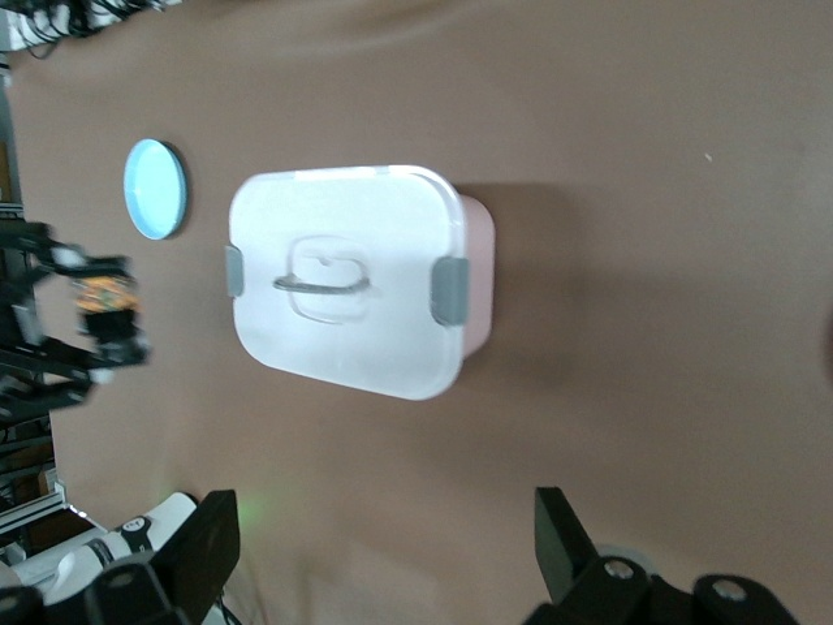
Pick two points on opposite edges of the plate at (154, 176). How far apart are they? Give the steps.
Real size ≈ 18.5 cm
Edges: (155, 139), (155, 238)
Size in the image = 238 - 139 = 99 px
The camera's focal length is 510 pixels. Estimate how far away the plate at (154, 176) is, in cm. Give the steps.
Distance from the camera = focal length · real size / size in the image = 510 · 18.5 / 99 = 95.3 cm
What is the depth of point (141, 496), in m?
1.19
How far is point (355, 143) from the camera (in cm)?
70.0
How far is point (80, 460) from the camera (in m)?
1.35
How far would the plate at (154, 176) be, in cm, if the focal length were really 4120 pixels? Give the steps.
Distance from the camera = focal length · real size / size in the image = 4120 · 18.5 / 99 = 769.9 cm
